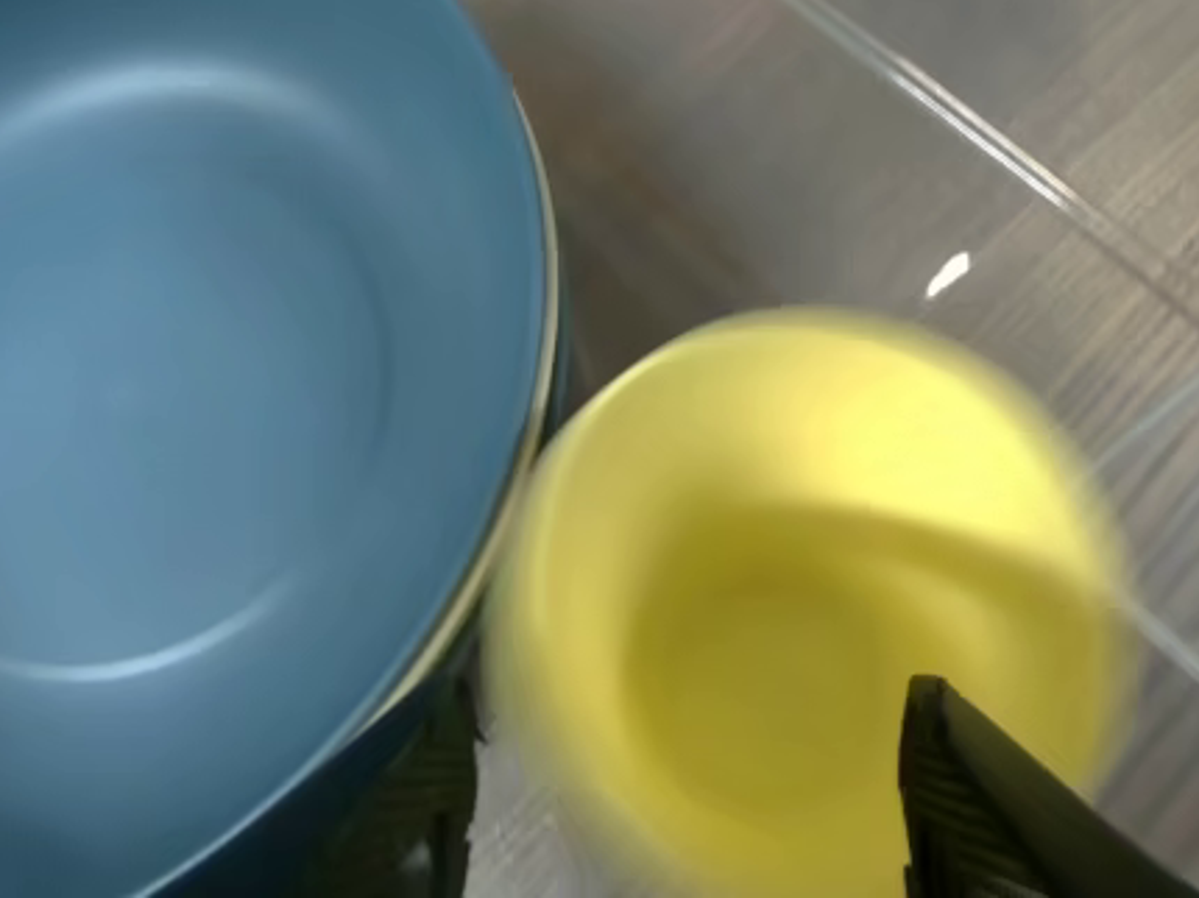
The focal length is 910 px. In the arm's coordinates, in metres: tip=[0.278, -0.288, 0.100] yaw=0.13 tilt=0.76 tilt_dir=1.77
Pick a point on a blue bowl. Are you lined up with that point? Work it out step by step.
Blue bowl: at (174, 255)
Going straight down, the gripper lands at: (721, 699)
Gap right in the picture ≈ -0.125 m
Gap up in the picture ≈ 0.097 m
Picture right, in the arm's axes = (cos(yaw), sin(yaw)) = (cos(0.13), sin(0.13)) = (0.992, 0.130)
Picture up, in the arm's axes = (-sin(yaw), cos(yaw)) = (-0.130, 0.992)
Move = gap right × picture right + gap up × picture up = -0.125 × (0.992, 0.130) + 0.097 × (-0.130, 0.992) = (-0.137, 0.080) m
Goal = tip + move = (0.278, -0.288) + (-0.137, 0.080) = (0.141, -0.208) m
Distance to move = √((-0.137)² + 0.080²) = 0.159 m
Lined up (within 0.02 m)? 0.159 ≥ 0.02, so no
